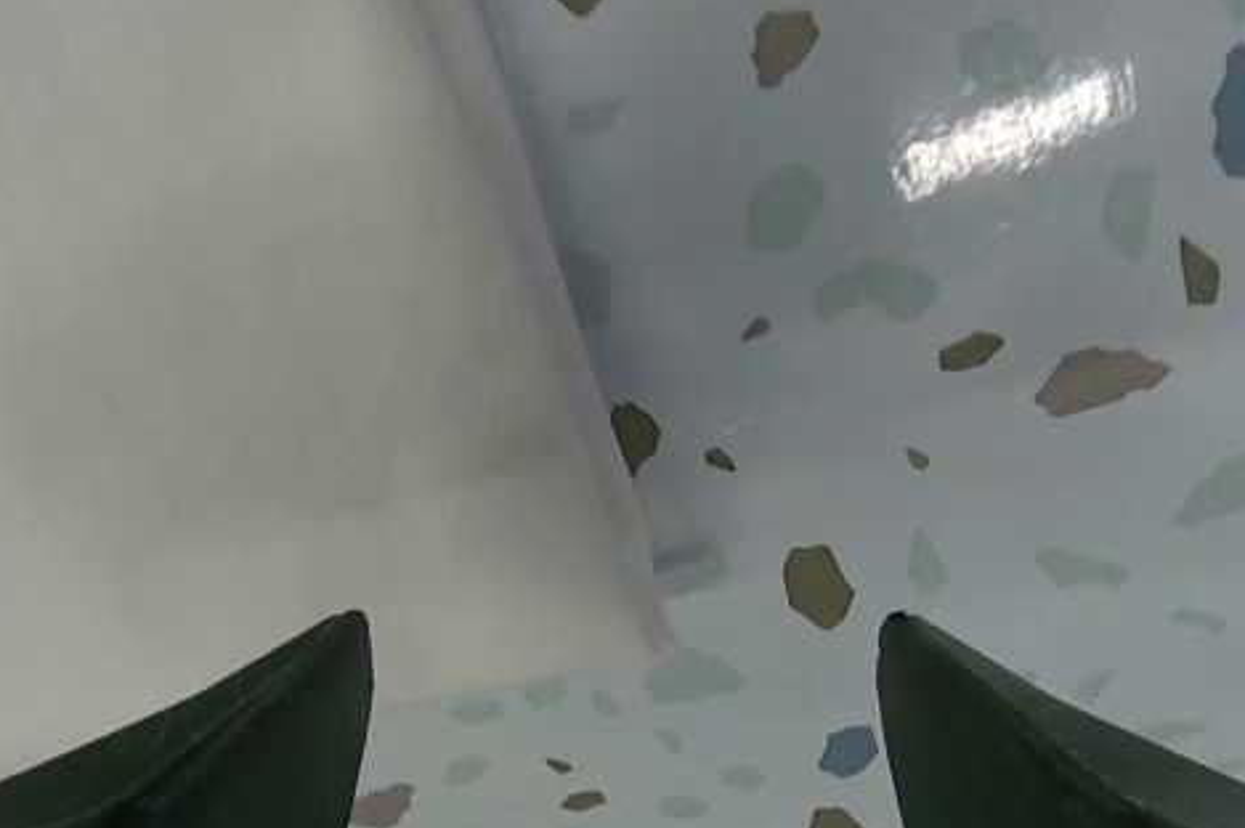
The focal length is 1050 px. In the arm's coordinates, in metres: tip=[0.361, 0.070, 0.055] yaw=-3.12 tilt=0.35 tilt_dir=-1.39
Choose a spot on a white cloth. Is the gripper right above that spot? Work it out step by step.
White cloth: at (171, 346)
Going straight down, the gripper lands at: (639, 486)
Error right in the image ~ -0.079 m
Error up in the image ~ 0.027 m
Image right, in the arm's axes = (cos(yaw), sin(yaw)) = (cos(-3.12), sin(-3.12)) = (-1.000, -0.022)
Image up, in the arm's axes = (-sin(yaw), cos(yaw)) = (0.022, -1.000)
Move = error right * image right + error up * image up = -0.079 * (-1.000, -0.022) + 0.027 * (0.022, -1.000) = (0.080, -0.025) m
Goal = tip + move = (0.361, 0.070) + (0.080, -0.025) = (0.441, 0.045) m
Length of the move = sqrt(0.080**2 + (-0.025)**2) = 0.084 m
Lined up (within 0.02 m)? 0.084 >= 0.02, so no
